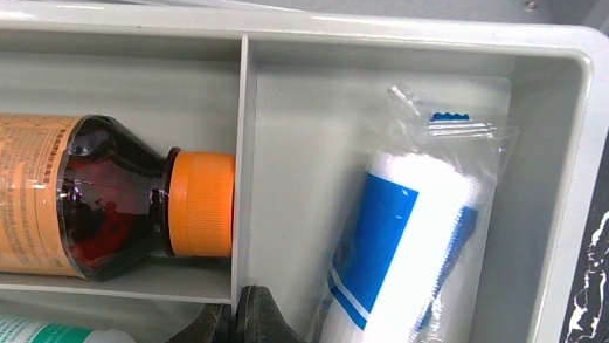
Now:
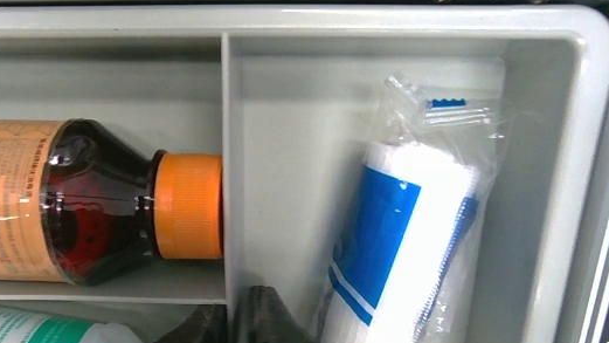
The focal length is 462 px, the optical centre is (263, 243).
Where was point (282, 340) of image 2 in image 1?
on the gripper
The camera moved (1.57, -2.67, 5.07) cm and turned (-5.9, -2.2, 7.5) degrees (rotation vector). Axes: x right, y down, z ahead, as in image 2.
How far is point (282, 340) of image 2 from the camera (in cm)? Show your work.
Match in image 1: it moves with the camera, so can't triangulate
Depth ≈ 9.5 cm
